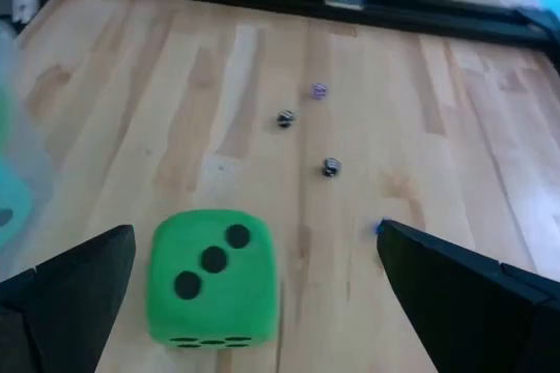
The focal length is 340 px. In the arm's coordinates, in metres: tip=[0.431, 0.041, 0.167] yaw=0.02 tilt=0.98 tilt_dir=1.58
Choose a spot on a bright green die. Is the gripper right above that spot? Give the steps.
Bright green die: at (212, 290)
Where the gripper would land: (247, 319)
Offset right in the picture ≈ -0.021 m
Offset up in the picture ≈ 0.014 m
Picture right, in the arm's axes = (cos(yaw), sin(yaw)) = (cos(0.02), sin(0.02)) = (1.000, 0.020)
Picture up, in the arm's axes = (-sin(yaw), cos(yaw)) = (-0.020, 1.000)
Move = offset right × picture right + offset up × picture up = -0.021 × (1.000, 0.020) + 0.014 × (-0.020, 1.000) = (-0.021, 0.014) m
New position = tip + move = (0.431, 0.041) + (-0.021, 0.014) = (0.410, 0.055) m
Length of the move = √((-0.021)² + 0.014²) = 0.025 m
Lined up (within 0.02 m)? 0.025 ≥ 0.02, so no
